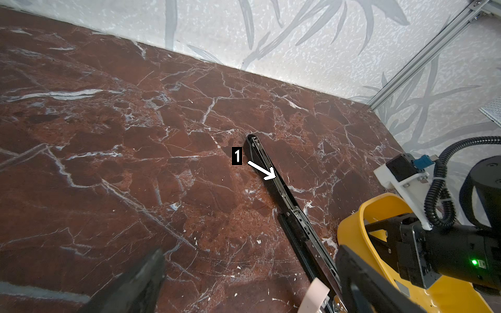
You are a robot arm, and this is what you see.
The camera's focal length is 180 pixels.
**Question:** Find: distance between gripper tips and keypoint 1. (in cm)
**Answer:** I'd put it at 20.1 cm.

